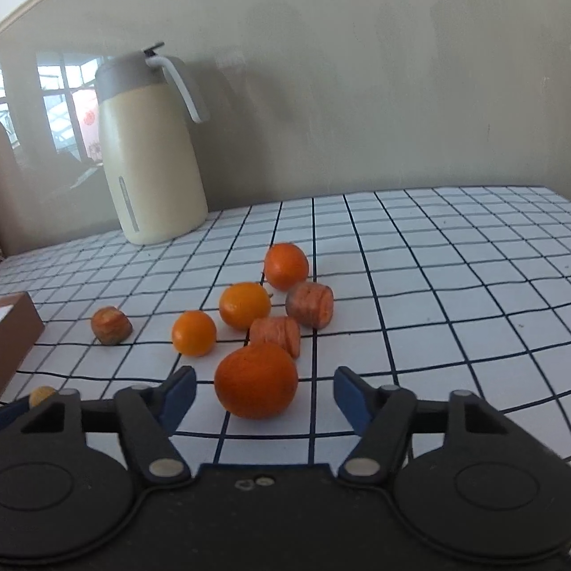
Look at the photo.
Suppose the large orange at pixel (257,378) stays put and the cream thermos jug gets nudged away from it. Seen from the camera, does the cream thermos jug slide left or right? left
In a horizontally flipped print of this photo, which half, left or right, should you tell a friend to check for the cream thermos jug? right
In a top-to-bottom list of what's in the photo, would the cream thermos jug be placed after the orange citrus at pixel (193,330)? no
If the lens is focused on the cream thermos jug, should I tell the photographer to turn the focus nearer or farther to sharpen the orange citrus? nearer
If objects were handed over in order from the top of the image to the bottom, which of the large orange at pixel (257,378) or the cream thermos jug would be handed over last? the large orange
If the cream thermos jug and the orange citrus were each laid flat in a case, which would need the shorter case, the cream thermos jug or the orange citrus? the orange citrus
